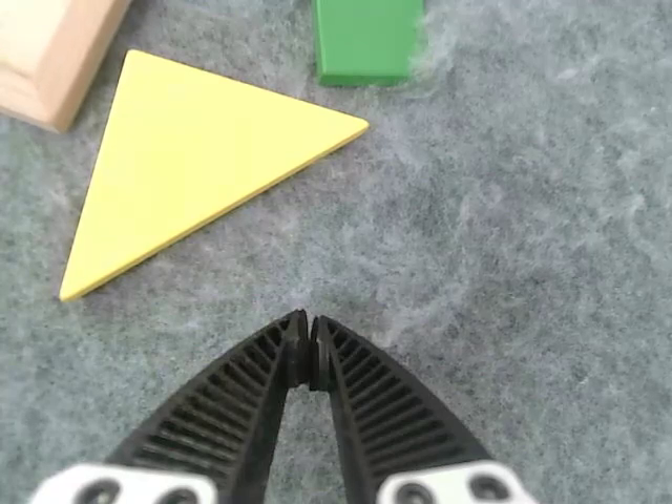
Query: i need the depth for the yellow triangle at pixel (190, 189)
Result: 12.9 centimeters
Query: Give an estimate of the distance between the surface at (301, 81) and the yellow triangle at pixel (190, 189).
Result: 5.0 centimeters
Query: What's the as-the-crow-flies distance from the surface at (340, 68) to the surface at (50, 414)?
Result: 12.5 centimeters
Query: Estimate the camera's range to the surface at (100, 26).
Result: 13.0 centimeters
Query: Can you tell how far the surface at (491, 435) is from the camera?
Result: 14.9 centimeters
